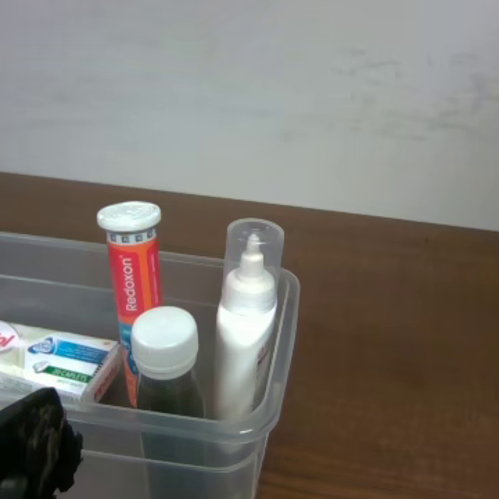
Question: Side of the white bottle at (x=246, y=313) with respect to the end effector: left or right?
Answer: Left!

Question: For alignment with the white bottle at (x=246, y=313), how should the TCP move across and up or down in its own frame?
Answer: Move the gripper 19 mm to the left and 60 mm down.

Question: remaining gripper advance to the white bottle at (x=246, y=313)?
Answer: About 132 mm, forward only.

